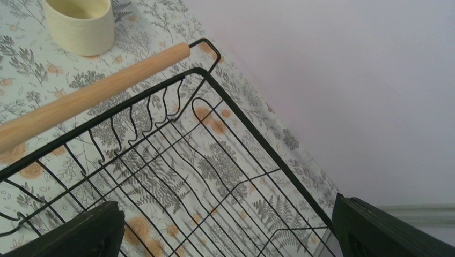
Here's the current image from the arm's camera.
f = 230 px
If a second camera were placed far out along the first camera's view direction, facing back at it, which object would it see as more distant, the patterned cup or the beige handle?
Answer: The beige handle.
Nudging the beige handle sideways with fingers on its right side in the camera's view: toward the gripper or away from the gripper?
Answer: Away from the gripper.
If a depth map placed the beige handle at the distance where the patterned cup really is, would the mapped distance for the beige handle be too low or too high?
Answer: Too high.
